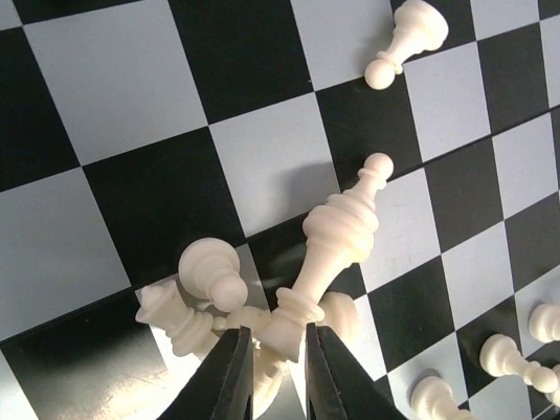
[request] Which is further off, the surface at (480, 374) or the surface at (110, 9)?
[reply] the surface at (480, 374)
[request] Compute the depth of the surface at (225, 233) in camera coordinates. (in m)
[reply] 0.110 m
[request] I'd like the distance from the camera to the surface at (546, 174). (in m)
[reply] 0.158 m
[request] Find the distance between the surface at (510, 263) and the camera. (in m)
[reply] 0.157 m
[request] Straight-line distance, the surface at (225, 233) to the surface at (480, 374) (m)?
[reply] 0.120 m
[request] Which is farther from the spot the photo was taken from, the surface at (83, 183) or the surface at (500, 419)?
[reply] the surface at (500, 419)
